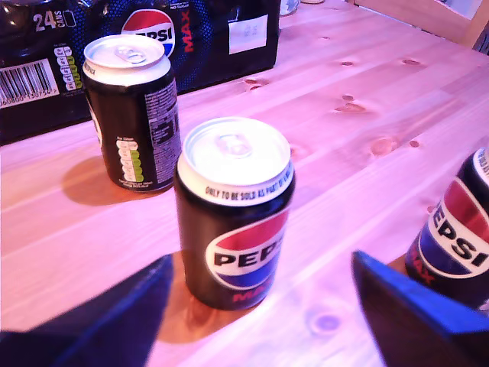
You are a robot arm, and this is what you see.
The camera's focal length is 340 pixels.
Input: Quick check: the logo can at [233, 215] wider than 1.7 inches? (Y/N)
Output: Y
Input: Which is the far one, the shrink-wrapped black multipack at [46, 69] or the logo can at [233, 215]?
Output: shrink-wrapped black multipack
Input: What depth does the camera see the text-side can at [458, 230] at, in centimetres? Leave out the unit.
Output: 20.2
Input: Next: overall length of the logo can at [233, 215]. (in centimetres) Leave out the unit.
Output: 12.0
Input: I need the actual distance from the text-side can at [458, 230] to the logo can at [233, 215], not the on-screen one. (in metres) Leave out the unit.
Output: 0.136
